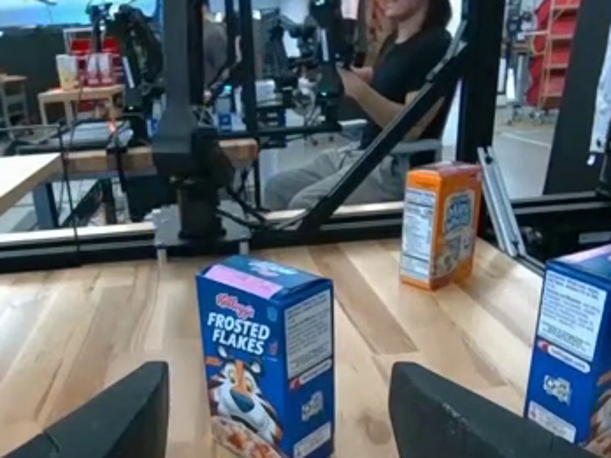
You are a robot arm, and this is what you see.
Prompt: If the camera were level and pointing due north, would the orange box at (445, 183) be toward the west or east?
Response: east

Prompt: If you had to point to where the orange box at (445, 183) is, would you point right or left of centre?
Response: right

